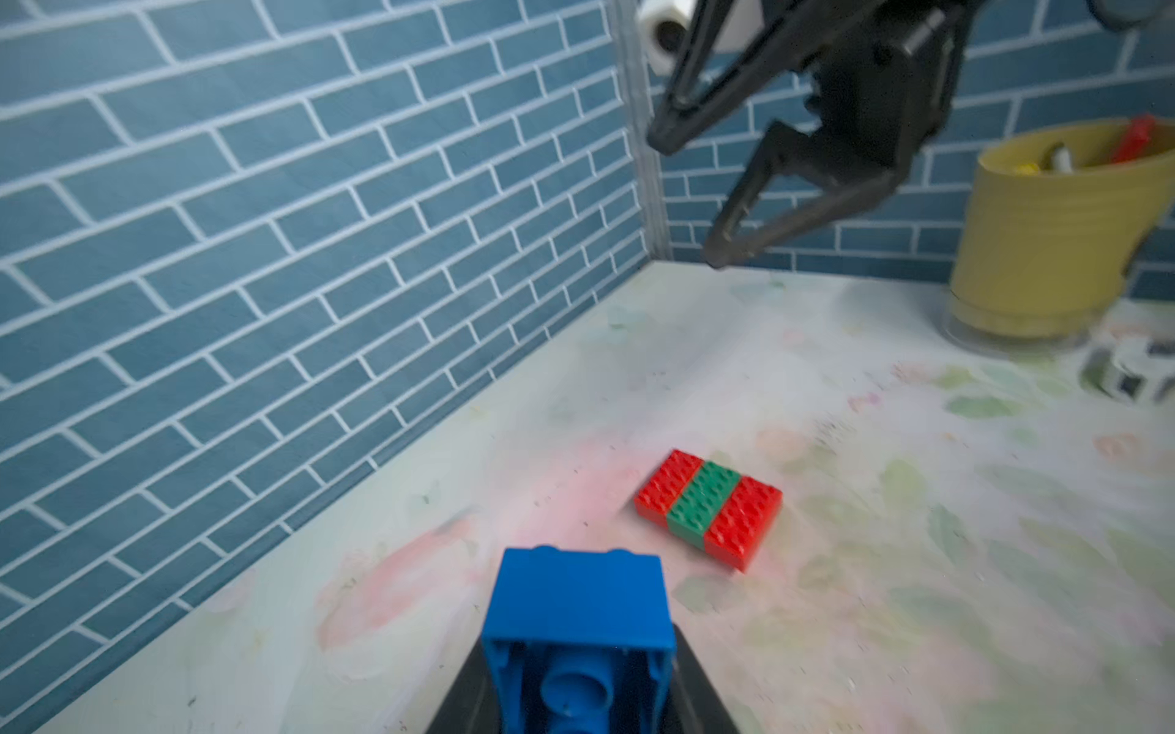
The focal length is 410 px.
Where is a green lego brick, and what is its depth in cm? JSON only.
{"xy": [704, 498], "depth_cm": 31.3}
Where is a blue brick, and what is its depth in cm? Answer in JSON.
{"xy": [279, 131], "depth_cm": 40.9}
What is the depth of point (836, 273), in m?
0.610
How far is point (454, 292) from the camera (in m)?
0.575
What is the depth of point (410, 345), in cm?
55.6
